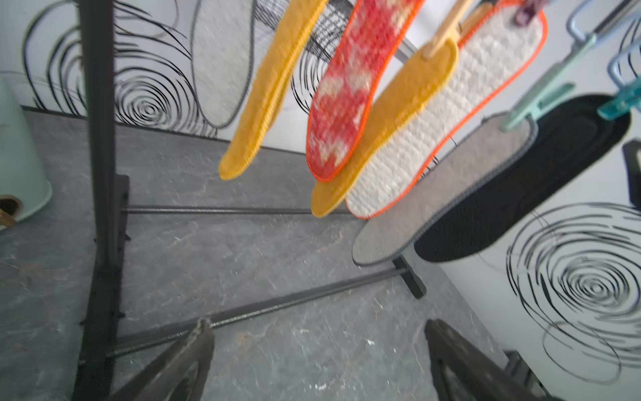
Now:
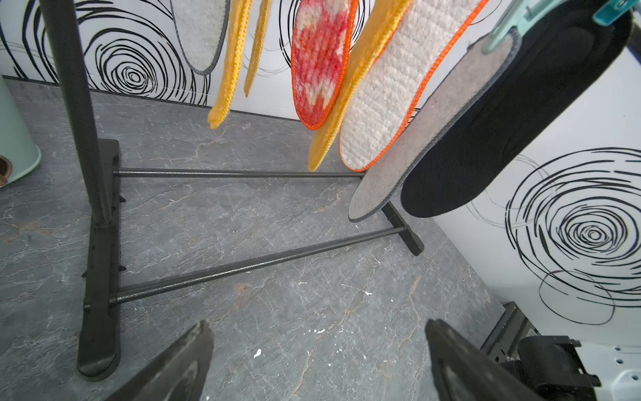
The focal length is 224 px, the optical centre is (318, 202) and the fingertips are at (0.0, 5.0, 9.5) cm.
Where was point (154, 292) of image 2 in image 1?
[152, 344]
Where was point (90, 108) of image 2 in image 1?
[113, 158]
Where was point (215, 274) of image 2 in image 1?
[216, 322]
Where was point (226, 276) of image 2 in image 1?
[227, 324]
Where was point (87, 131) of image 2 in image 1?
[106, 185]
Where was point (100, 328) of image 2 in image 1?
[94, 388]
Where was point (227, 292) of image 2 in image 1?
[227, 342]
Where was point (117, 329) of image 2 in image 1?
[111, 387]
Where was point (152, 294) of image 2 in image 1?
[150, 346]
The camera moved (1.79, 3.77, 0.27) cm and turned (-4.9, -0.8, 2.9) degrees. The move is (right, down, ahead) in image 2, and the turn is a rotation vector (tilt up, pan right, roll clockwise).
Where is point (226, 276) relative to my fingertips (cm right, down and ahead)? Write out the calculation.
In image 1: (227, 324)
Lens distortion: small, but non-square pixels can throw off triangulation
Depth ~ 32.5 cm
Right of the camera ~ -13.3 cm
Down from the camera ~ 10.0 cm
From the fingertips = (right, down, depth) - fingertips = (-13.3, 10.0, 32.5) - (0.0, 5.0, 9.5) = (-13.3, 5.0, 23.0) cm
Would the fingertips close on that exact spot? no
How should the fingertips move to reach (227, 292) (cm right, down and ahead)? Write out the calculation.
In image 1: (227, 342)
Lens distortion: small, but non-square pixels can throw off triangulation
Depth ~ 31.8 cm
Right of the camera ~ -12.9 cm
Down from the camera ~ 11.9 cm
From the fingertips = (right, down, depth) - fingertips = (-12.9, 11.9, 31.8) - (0.0, 5.0, 9.5) = (-12.9, 6.9, 22.3) cm
Would the fingertips close on that exact spot? no
